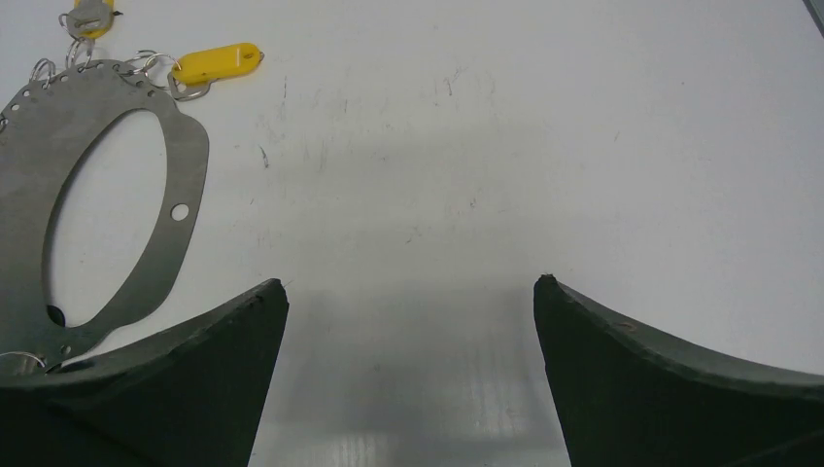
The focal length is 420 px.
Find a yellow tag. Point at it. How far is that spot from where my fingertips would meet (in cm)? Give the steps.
Where the fingertips would meet: at (409, 287), depth ≈ 14.9 cm
Yellow tag: at (219, 62), depth ≈ 22.2 cm
Forward = object depth − fingertip depth = 22.2 − 14.9 = 7.3 cm
Right of the fingertips ≈ -10.2 cm
Down from the fingertips ≈ -11.1 cm
Total distance = √(forward² + right² + down²) = √(7.3² + (-10.2)² + (-11.1)²) = 16.7 cm
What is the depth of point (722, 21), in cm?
22.6
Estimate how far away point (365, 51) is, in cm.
23.1
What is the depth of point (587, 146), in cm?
20.4
